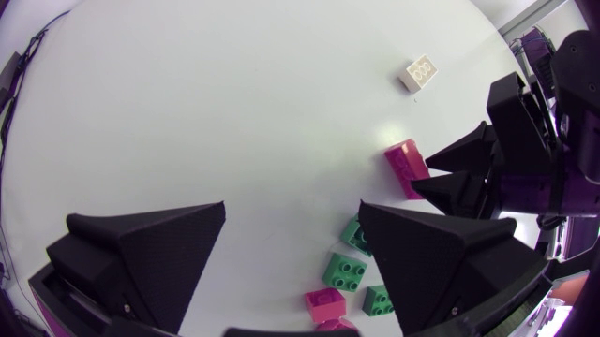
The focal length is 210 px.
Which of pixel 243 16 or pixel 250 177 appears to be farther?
pixel 243 16

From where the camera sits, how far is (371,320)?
0.18 m

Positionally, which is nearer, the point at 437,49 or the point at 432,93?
the point at 432,93

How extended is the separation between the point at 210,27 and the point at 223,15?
0.03m

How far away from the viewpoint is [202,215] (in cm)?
8.5

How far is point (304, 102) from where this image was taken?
21.3 cm

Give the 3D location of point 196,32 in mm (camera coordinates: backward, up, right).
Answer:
(-213, 147, -115)

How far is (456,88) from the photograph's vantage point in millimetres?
263

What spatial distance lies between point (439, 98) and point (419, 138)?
8.7 centimetres

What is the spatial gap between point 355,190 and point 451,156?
0.11 metres

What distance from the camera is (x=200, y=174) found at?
0.18 metres

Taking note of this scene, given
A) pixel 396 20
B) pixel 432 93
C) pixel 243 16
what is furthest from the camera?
pixel 396 20

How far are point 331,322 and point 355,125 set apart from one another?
0.21 metres

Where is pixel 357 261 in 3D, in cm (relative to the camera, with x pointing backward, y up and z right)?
(-17.0, -10.0, 6.2)

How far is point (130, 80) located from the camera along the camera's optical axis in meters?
0.19

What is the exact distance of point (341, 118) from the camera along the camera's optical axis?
216 millimetres

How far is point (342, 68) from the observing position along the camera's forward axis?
0.23 m

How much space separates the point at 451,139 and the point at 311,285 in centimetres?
26.1

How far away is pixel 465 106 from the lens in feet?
0.85

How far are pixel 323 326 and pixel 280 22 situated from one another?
0.35m

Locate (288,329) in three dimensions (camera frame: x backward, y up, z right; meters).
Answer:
(-0.164, -0.185, -0.002)

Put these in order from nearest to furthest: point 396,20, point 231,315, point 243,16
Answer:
1. point 231,315
2. point 243,16
3. point 396,20

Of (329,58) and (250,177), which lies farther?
(329,58)
